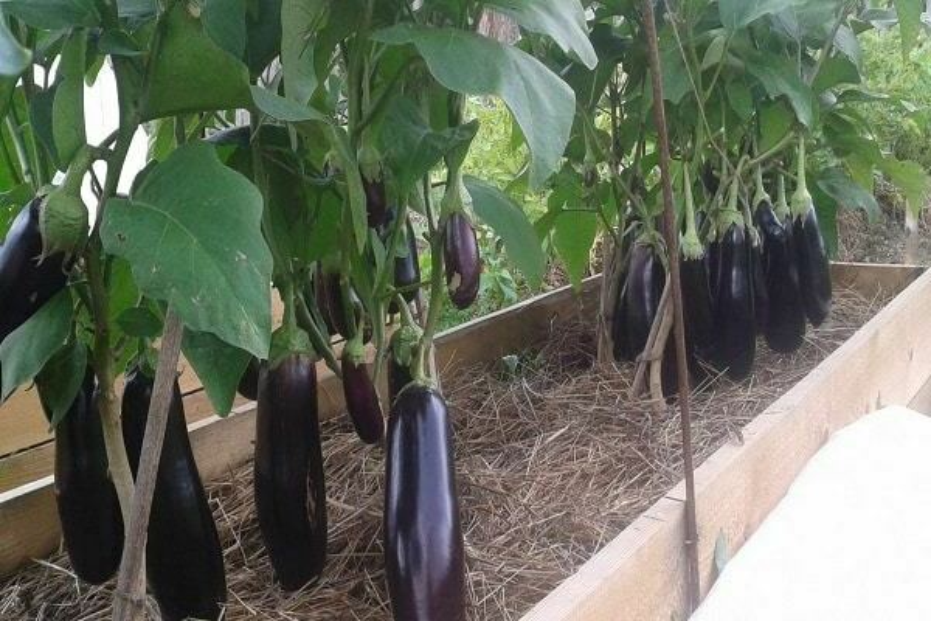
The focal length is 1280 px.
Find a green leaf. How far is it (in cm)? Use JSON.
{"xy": [199, 246], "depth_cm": 92.2}
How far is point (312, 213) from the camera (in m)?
1.341
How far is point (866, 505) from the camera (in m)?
1.523
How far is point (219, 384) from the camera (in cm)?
109.9
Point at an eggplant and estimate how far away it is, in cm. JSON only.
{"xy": [176, 513], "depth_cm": 116.8}
